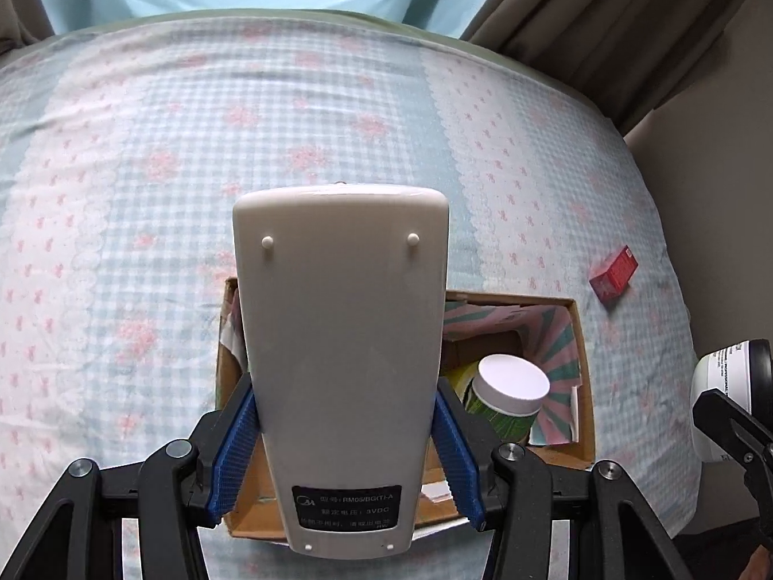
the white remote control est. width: 0.058 m
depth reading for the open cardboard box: 0.292 m
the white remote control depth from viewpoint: 0.100 m
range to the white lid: 0.275 m
